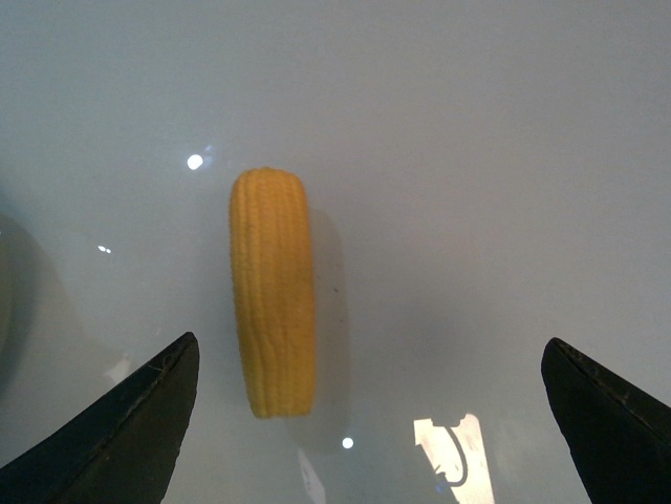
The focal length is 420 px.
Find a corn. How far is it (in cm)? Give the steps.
Location: (271, 251)
Opposite edges: (266, 168), (280, 414)
Size in pixels = √((280 - 266)² + (414 - 168)²) = 246 px
Actual size ≈ 12.7 cm
Depth = focal length × actual size / size in pixels = 420 × 12.7 / 246 = 21.7 cm
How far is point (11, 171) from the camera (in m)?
0.29
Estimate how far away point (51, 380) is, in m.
0.26
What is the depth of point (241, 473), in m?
0.24
